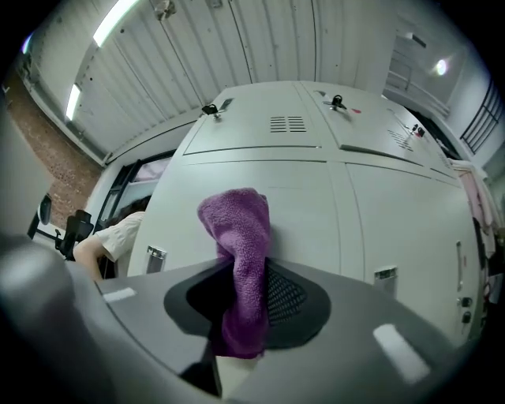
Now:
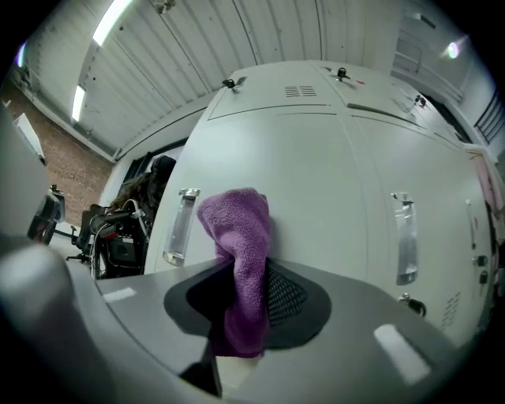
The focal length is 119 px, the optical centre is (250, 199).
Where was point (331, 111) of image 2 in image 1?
[321, 157]
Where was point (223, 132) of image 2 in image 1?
[196, 178]
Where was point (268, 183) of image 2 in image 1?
hidden
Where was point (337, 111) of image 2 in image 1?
[327, 157]
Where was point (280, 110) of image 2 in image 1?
[261, 153]
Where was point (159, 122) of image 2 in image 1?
[151, 131]
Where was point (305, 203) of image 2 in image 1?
hidden
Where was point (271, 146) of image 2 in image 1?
hidden
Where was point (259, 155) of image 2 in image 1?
hidden
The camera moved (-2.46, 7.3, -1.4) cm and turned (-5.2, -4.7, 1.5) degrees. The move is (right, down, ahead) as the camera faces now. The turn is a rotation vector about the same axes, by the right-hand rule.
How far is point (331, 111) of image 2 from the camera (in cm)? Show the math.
Match in image 1: (321, 157)
Lens distortion: too large to triangulate
Depth by eye ≈ 15.8 cm
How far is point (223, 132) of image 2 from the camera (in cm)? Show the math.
Match in image 1: (196, 178)
Lens distortion: too large to triangulate
Depth by eye ≈ 20.0 cm
